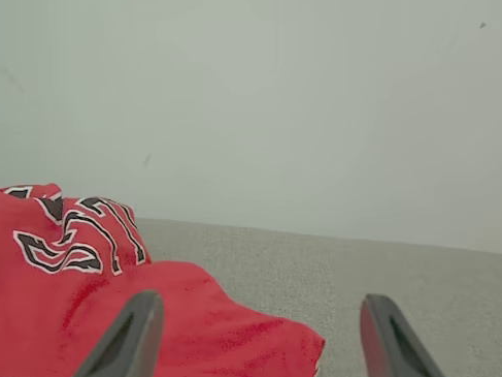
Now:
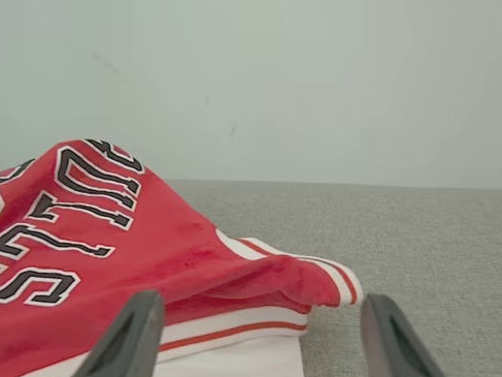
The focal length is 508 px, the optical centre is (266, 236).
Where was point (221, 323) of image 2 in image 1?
out of view
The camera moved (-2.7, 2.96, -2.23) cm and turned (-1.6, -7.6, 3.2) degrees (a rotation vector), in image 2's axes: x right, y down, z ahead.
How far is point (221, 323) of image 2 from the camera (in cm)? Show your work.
In image 1: out of view, so can't triangulate
Depth by eye ≈ 24.2 cm
